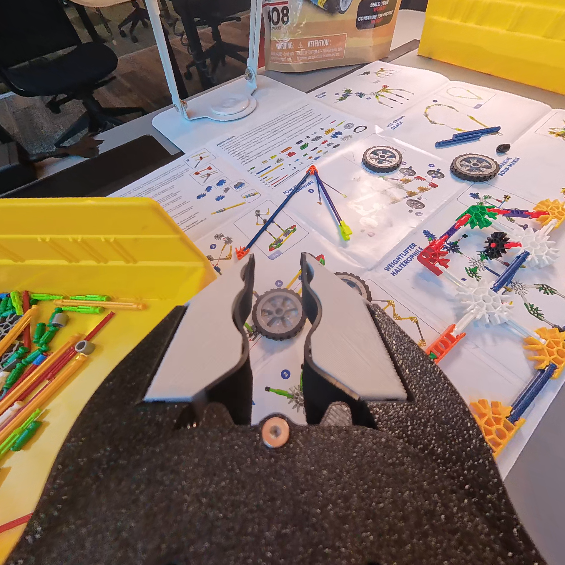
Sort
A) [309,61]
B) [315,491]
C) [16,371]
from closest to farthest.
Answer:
[315,491], [16,371], [309,61]

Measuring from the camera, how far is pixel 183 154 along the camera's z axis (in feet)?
1.099

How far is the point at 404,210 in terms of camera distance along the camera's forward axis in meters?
0.249

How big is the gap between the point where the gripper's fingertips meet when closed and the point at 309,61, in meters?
0.469

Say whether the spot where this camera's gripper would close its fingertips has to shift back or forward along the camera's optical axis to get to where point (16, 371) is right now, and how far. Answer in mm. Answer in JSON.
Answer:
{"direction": "forward", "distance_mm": 29}

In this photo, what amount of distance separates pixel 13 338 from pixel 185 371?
0.750ft

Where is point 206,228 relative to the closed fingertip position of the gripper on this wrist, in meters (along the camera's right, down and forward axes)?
(-0.082, -0.044, 0.103)

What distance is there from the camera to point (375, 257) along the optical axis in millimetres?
222

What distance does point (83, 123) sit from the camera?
5.043 feet

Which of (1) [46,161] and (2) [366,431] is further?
(1) [46,161]

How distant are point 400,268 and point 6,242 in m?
0.304

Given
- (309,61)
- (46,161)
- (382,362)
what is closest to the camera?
(382,362)

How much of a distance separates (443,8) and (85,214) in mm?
584

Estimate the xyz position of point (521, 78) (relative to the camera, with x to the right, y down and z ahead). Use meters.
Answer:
(0.355, -0.303, 0.352)

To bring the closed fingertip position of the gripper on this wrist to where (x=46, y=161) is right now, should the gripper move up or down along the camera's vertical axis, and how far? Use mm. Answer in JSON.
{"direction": "up", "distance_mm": 165}

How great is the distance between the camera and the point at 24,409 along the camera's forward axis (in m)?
0.167

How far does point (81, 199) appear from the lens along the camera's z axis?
135 millimetres

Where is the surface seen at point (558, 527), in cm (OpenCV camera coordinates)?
(14.7, 13.0, 12.6)

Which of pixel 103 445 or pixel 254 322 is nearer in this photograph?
pixel 103 445

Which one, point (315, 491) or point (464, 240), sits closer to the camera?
point (315, 491)

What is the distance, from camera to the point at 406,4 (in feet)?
1.962

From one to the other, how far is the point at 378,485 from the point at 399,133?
1.274 feet

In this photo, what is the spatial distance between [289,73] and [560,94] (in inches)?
16.24

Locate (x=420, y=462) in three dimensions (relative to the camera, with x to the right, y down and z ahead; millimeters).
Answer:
(28, 36, 48)

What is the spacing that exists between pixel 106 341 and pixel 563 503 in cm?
31.6

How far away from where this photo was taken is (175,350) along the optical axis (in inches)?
2.98

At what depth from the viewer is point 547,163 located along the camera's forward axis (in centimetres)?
26.5
